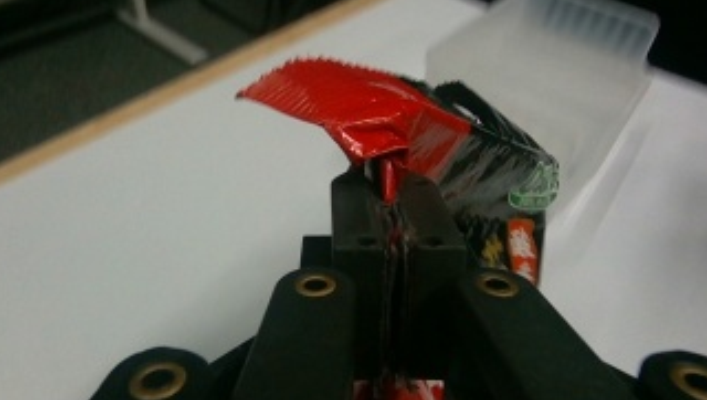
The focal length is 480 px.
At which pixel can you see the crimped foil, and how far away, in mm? (x=359, y=120), 95 mm
